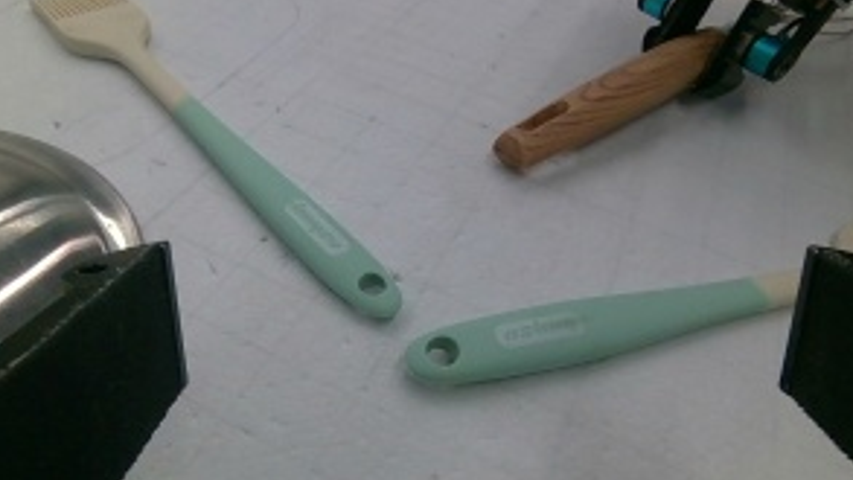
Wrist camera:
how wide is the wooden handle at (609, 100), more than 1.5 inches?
No.
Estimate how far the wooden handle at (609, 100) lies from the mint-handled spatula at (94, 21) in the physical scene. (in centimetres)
Approximately 19.6 centimetres.
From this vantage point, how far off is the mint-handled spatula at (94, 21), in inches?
Looks like 9.5 inches.
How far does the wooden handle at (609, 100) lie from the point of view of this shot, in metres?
The depth is 0.229 metres.
